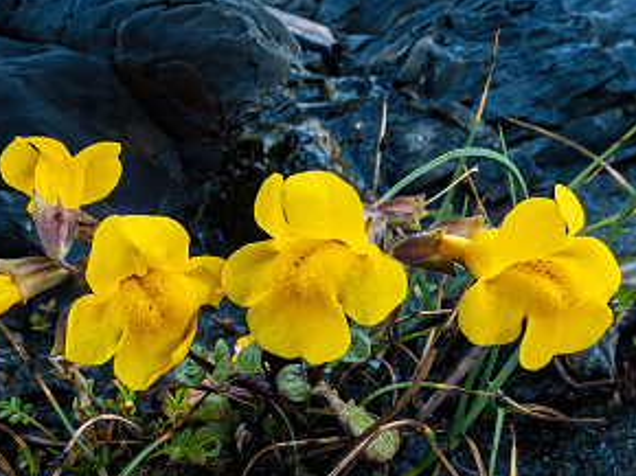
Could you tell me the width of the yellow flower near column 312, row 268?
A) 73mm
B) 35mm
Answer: B
